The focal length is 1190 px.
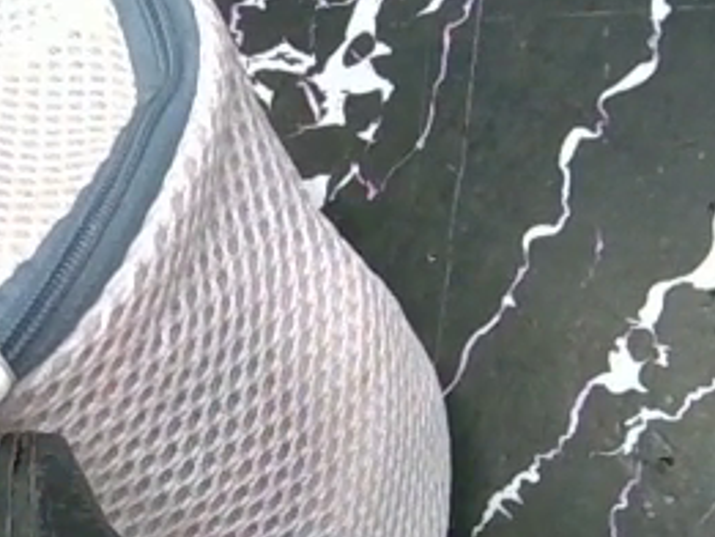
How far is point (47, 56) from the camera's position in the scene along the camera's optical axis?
18.0 centimetres

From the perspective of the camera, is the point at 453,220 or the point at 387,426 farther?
the point at 453,220

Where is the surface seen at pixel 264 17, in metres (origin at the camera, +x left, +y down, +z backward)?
(0.026, -0.066, -0.321)

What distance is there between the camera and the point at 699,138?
0.939ft

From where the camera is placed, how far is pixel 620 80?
293 mm

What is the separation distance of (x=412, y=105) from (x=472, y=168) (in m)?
0.022

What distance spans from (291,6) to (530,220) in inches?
3.35

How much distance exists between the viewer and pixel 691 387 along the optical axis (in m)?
0.274

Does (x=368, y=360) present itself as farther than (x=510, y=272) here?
No

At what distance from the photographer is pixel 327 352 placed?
19.6 centimetres

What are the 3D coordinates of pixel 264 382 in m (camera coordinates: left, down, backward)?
(0.014, 0.017, -0.182)

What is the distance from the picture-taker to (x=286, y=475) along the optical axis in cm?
19.0

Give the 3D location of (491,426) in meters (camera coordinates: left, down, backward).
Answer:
(-0.028, 0.036, -0.282)

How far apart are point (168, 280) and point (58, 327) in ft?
0.063

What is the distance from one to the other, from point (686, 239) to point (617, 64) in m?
0.044

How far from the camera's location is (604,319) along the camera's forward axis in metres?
0.282

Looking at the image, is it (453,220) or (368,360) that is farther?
(453,220)

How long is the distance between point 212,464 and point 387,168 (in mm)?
140

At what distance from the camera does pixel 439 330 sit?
0.290 m

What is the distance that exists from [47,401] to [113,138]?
0.044m

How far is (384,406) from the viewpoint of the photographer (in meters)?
0.213
